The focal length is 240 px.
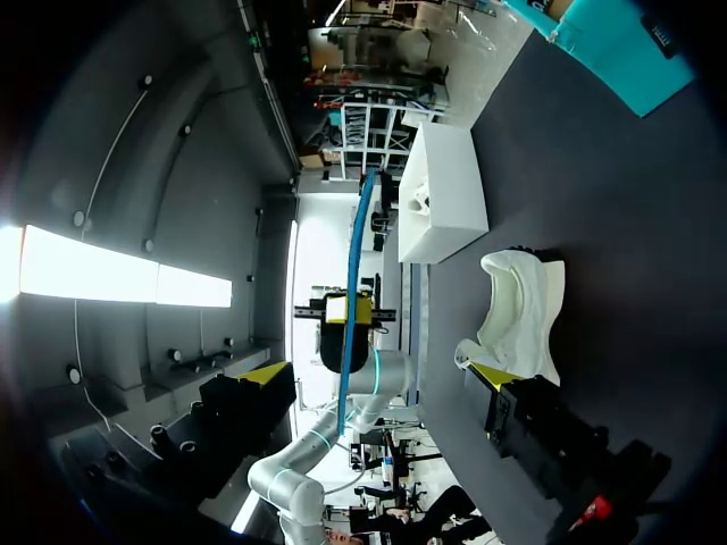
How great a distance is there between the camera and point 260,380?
81 millimetres

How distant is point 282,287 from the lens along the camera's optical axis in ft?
15.530

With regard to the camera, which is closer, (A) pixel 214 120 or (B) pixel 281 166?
(A) pixel 214 120

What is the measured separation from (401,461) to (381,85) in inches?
168.20

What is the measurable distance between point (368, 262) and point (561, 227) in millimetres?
4082

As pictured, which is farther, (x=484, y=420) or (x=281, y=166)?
(x=281, y=166)

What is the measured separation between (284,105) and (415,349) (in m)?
4.306

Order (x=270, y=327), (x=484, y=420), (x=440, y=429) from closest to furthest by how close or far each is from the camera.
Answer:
(x=484, y=420) < (x=440, y=429) < (x=270, y=327)

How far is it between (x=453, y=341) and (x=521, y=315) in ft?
1.437

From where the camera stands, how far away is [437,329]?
81.9 cm

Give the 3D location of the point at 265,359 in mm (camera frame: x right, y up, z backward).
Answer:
(-2397, -1664, -4360)

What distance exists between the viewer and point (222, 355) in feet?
10.380

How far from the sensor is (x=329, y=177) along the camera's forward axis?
4.822 metres

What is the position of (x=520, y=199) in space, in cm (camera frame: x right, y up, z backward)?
(25.5, 14.6, -36.3)

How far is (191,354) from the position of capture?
2438mm

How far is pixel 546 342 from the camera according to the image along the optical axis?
11.03 inches

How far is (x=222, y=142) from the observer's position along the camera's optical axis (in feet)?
8.810

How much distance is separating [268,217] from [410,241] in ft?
15.954

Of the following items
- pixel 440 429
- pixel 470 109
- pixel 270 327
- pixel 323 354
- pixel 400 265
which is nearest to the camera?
pixel 323 354

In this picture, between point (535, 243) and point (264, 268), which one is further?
point (264, 268)

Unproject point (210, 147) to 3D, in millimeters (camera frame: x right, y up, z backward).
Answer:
(-2499, 1951, -2442)

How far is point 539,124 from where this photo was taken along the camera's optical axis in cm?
27.1

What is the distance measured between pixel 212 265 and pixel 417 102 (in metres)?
3.897
